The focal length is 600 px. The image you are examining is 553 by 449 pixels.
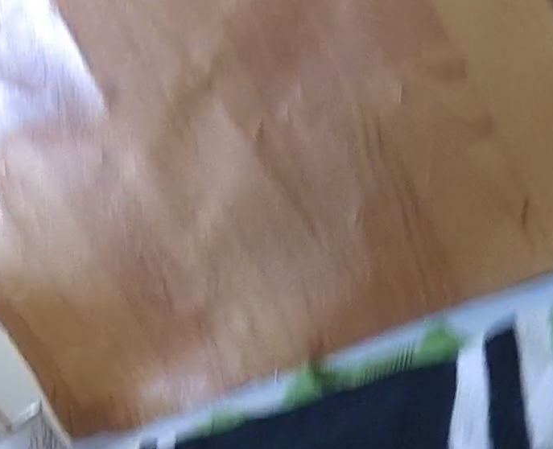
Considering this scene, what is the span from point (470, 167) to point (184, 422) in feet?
1.28

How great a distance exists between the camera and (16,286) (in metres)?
0.70

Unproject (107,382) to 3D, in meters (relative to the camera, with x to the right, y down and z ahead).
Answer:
(-0.207, 0.177, 0.681)

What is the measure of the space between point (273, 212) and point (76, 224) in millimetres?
235

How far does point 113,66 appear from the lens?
0.59 meters

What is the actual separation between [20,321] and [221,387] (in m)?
0.29

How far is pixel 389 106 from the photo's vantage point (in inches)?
19.95

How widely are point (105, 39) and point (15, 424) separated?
1.386ft

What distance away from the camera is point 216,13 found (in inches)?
21.48

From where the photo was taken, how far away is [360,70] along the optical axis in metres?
0.51

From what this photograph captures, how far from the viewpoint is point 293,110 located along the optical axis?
0.53 meters

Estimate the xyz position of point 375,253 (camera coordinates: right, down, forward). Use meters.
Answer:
(0.089, 0.025, 0.535)

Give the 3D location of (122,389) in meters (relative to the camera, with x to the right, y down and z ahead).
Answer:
(-0.186, 0.183, 0.674)

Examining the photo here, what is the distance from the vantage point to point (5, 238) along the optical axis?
27.24 inches

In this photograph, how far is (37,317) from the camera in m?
0.70

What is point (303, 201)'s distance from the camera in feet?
1.79

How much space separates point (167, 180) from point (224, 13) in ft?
0.55

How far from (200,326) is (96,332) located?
0.14 m
